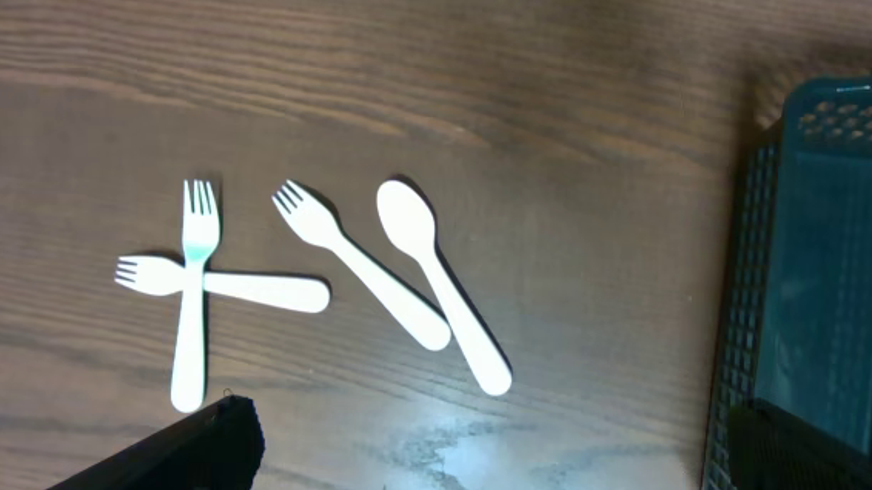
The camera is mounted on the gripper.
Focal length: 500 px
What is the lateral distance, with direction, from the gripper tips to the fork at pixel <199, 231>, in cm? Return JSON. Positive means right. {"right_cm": -20.3}
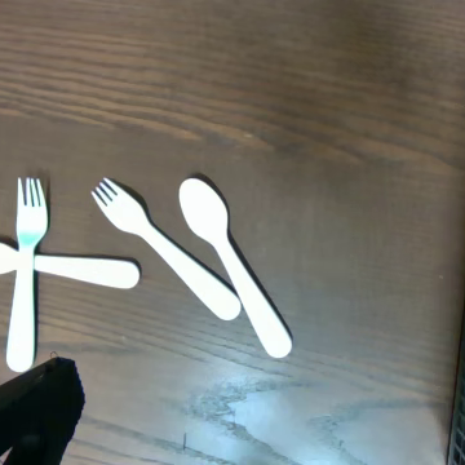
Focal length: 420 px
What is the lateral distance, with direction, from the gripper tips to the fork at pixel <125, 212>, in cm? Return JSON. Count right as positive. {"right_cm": -12.0}
